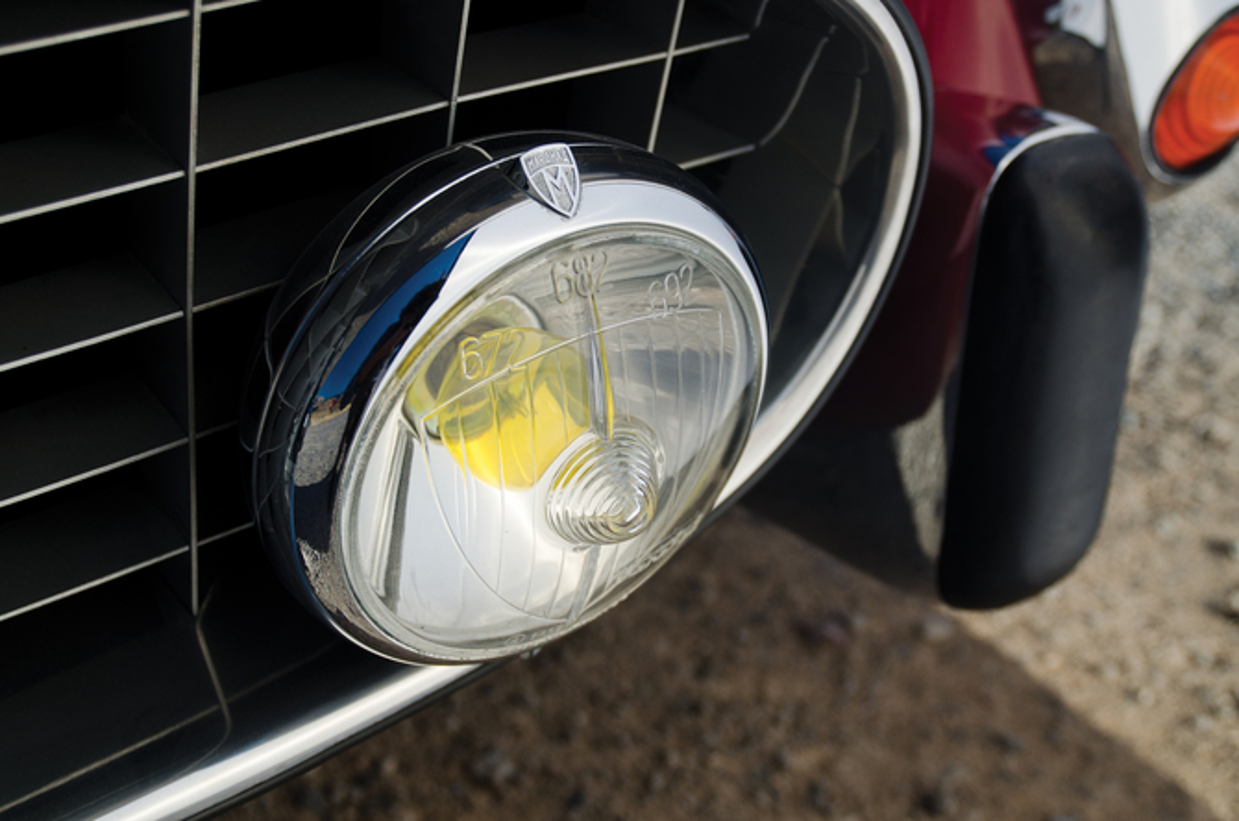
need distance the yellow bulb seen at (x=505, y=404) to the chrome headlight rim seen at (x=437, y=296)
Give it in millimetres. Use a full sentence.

The straight-line distance between the yellow bulb seen at (x=505, y=404) and the chrome headlight rim seen at (x=437, y=296) is 53 mm.

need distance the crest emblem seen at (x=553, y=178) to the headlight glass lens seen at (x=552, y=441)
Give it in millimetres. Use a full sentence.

The straight-line distance between the crest emblem seen at (x=553, y=178) and the headlight glass lens seen at (x=552, y=441) is 85 mm.

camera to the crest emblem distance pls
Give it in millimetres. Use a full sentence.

From the viewpoint of this photo, the crest emblem is 471 mm away.

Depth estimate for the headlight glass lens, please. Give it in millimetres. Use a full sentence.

Seen from the camera, the headlight glass lens lies at a depth of 511 mm.

